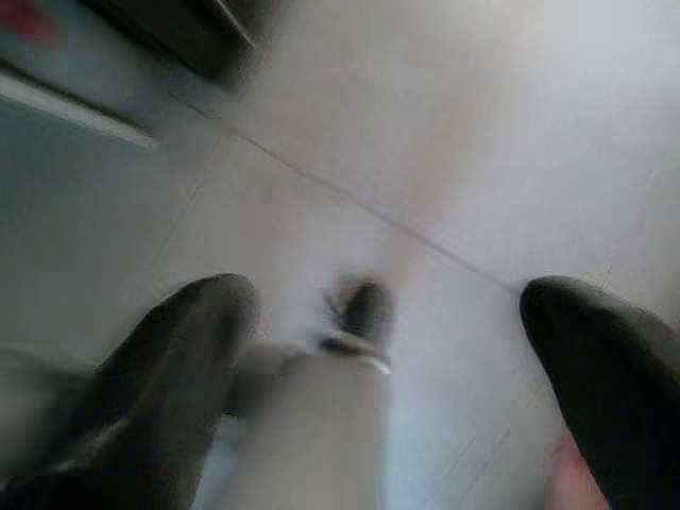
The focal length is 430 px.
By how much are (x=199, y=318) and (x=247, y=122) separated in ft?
2.125

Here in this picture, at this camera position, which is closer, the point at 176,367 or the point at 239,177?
the point at 176,367

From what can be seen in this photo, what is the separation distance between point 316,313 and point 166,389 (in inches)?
24.36

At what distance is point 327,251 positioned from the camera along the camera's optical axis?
65.6cm

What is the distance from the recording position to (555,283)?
0.094 m

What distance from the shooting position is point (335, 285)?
26.29 inches

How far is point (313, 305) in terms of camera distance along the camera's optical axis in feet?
2.216

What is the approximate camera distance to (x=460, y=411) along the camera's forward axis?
0.657 meters

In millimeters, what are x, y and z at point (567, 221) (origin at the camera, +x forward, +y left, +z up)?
(646, -345, 44)

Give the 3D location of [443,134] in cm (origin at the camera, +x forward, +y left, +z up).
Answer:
(64.6, -15.7, 17.5)

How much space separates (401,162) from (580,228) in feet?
0.945

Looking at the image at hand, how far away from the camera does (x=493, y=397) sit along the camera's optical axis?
648 mm

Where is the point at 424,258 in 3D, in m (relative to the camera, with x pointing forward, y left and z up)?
(0.649, -0.129, -0.012)

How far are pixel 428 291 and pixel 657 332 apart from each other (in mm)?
582

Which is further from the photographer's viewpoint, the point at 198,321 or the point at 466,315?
the point at 466,315

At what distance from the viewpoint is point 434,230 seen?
65.9 cm

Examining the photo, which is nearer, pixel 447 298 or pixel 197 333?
pixel 197 333

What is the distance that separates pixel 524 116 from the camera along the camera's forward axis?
25.33 inches

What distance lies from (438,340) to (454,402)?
0.099m

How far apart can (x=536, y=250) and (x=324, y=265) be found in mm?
316

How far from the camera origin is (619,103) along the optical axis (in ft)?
2.071
